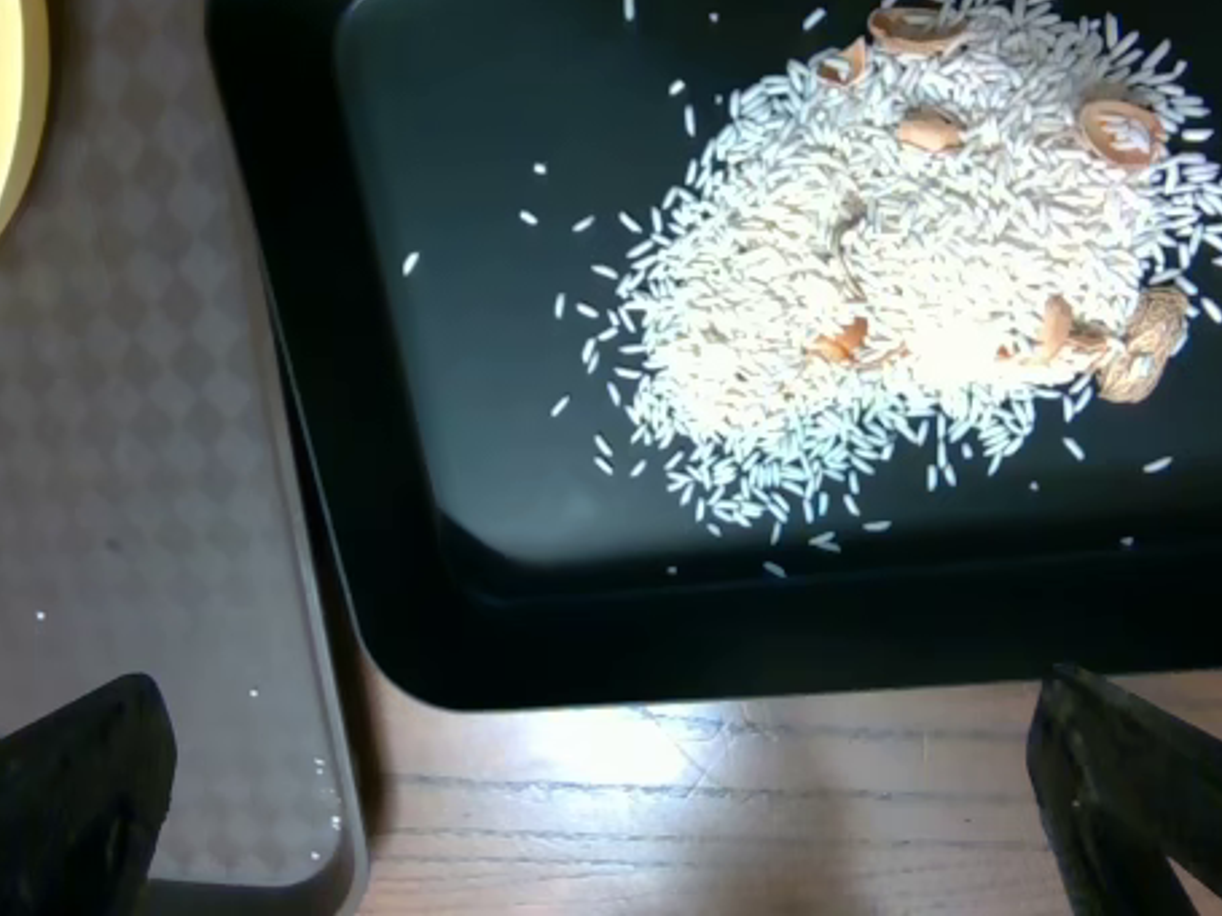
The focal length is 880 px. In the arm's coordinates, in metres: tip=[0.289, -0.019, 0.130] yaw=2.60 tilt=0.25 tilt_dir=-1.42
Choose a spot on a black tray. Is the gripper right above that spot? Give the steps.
Black tray: at (420, 68)
Spot straight below the gripper: (671, 437)
Gap right in the image ≈ -0.065 m
Gap up in the image ≈ 0.092 m
Image right, in the arm's axes = (cos(yaw), sin(yaw)) = (cos(2.60), sin(2.60)) = (-0.857, 0.516)
Image up, in the arm's axes = (-sin(yaw), cos(yaw)) = (-0.516, -0.857)
Move = gap right · image right + gap up · image up = -0.065 · (-0.857, 0.516) + 0.092 · (-0.516, -0.857) = (0.008, -0.112) m
Goal = tip + move = (0.289, -0.019) + (0.008, -0.112) = (0.297, -0.131) m
Length of the move = √(0.008² + (-0.112)²) = 0.112 m
Lined up (within 0.02 m)? 0.112 ≥ 0.02, so no
